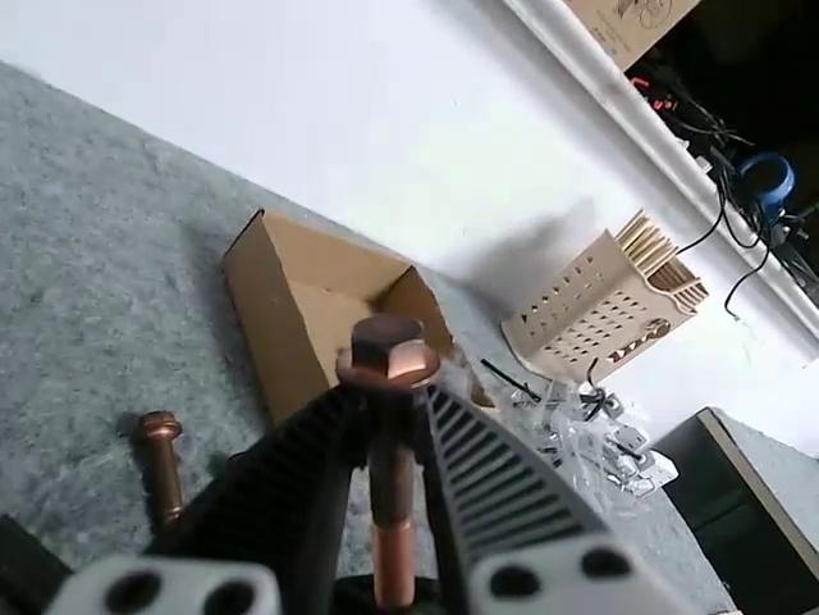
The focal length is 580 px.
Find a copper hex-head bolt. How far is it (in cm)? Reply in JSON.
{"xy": [160, 428], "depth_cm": 25.0}
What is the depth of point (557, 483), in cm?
9.1
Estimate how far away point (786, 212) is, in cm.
86.8
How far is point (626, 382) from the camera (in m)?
0.971
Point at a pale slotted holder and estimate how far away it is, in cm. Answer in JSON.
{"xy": [627, 291], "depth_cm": 58.9}
